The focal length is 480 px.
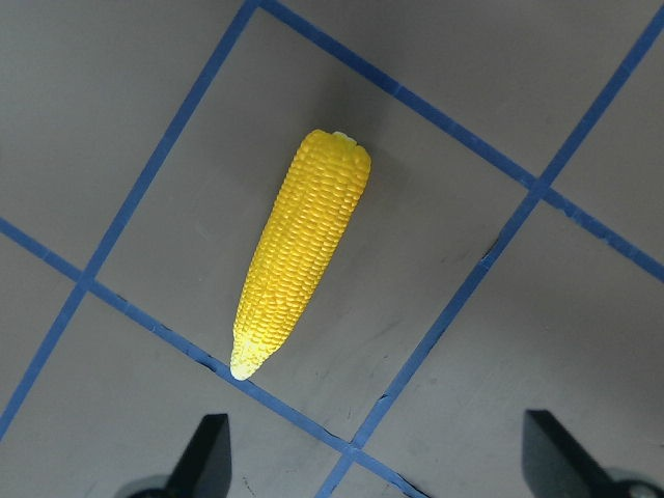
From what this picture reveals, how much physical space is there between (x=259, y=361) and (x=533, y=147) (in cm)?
24.0

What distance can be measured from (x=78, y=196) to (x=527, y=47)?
13.09 inches

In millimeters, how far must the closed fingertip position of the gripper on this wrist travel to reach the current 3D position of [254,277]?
172

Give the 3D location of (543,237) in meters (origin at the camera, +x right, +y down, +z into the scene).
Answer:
(0.146, -0.008, 0.339)

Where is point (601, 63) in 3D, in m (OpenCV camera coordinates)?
(0.178, -0.124, 0.323)

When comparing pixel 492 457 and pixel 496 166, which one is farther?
pixel 492 457

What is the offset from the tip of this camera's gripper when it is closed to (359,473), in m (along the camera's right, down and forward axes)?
(0.006, 0.114, 0.206)

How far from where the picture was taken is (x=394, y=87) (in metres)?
0.33

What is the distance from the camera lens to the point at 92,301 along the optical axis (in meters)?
0.36

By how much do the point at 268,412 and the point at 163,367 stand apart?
0.282 feet

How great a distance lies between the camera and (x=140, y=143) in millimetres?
342

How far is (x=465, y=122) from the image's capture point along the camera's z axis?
1.087 feet

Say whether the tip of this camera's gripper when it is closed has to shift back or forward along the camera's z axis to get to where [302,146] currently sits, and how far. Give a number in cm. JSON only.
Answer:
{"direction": "forward", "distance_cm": 14.6}

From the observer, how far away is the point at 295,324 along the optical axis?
355mm

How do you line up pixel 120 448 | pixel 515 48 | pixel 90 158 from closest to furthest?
pixel 515 48 → pixel 90 158 → pixel 120 448

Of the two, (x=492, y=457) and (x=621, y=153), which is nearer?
(x=621, y=153)

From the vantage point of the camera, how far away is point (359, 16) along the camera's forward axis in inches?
12.81

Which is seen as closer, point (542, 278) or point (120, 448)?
point (542, 278)

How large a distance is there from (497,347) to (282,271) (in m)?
0.17

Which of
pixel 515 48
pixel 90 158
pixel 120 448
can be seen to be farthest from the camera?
pixel 120 448

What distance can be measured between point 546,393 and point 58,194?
0.39 meters

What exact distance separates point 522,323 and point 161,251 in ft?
0.88

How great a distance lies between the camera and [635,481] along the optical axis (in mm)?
358

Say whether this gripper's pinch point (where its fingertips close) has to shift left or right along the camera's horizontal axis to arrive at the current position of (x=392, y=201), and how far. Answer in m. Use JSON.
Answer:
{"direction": "right", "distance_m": 0.028}

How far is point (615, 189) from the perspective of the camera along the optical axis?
0.33 meters

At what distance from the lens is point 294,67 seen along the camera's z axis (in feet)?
1.09

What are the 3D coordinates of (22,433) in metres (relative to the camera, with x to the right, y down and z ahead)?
(-0.246, 0.145, 0.373)
